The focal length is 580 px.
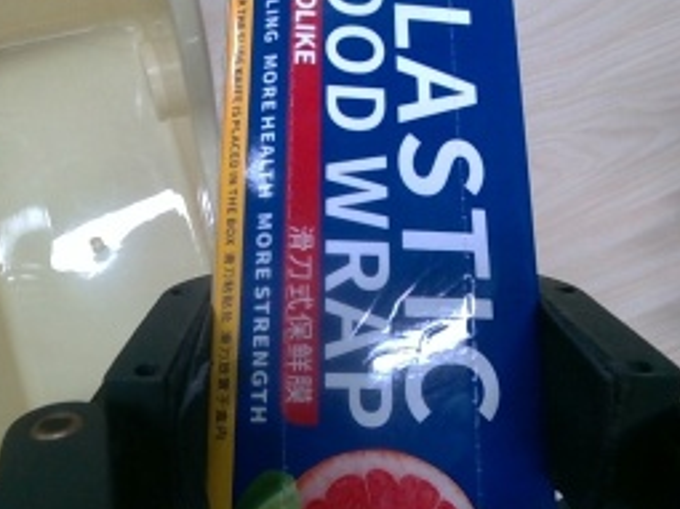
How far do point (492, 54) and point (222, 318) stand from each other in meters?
0.07

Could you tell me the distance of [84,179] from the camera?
0.38 meters

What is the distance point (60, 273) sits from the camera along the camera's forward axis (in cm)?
36.7

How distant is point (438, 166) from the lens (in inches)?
3.95

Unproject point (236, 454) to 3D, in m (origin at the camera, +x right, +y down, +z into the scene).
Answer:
(-0.015, 0.029, 0.082)

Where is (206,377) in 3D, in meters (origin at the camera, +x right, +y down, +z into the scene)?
(-0.020, 0.018, 0.083)

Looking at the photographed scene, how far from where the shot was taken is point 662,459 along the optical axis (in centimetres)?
7.4

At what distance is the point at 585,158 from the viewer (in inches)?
18.13

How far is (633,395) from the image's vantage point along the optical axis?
72 millimetres

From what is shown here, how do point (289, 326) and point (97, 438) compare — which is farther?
point (289, 326)

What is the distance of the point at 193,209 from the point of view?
0.39 meters

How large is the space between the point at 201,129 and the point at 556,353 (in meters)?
0.19

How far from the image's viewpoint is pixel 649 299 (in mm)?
465

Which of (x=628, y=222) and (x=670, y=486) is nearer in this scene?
(x=670, y=486)

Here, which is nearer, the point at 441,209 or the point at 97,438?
the point at 97,438

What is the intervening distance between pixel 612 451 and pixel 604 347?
13 millimetres

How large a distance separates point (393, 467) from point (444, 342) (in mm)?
21

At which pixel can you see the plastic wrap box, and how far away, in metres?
(388,291), 0.092 metres
